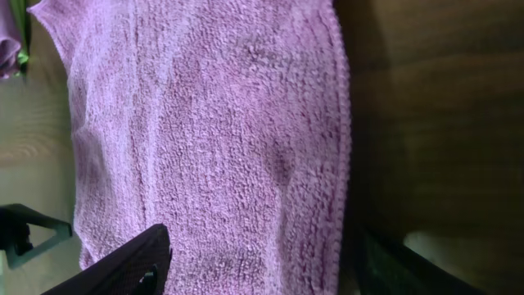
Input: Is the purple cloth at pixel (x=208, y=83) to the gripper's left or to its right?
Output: left
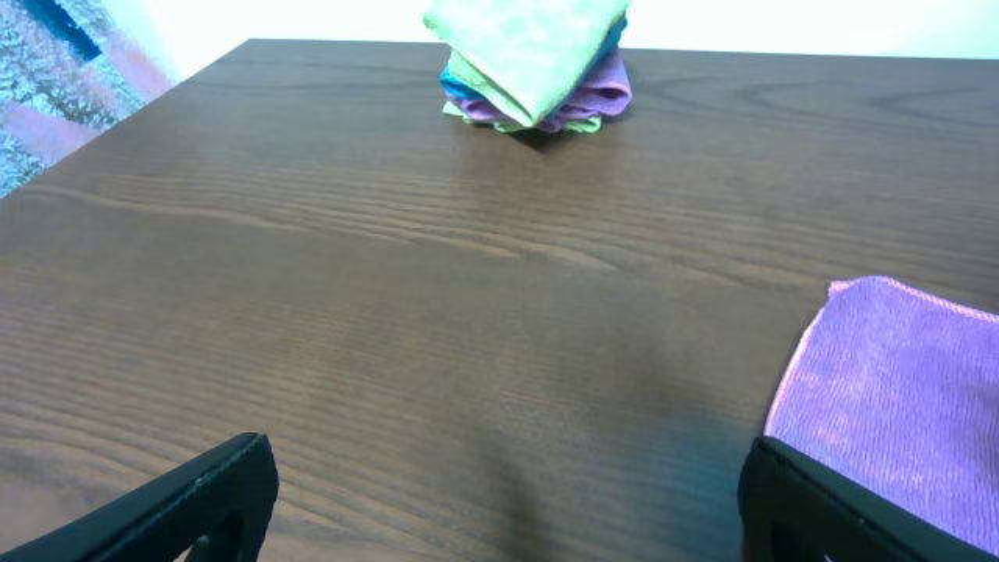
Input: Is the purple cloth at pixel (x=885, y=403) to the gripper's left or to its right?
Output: right
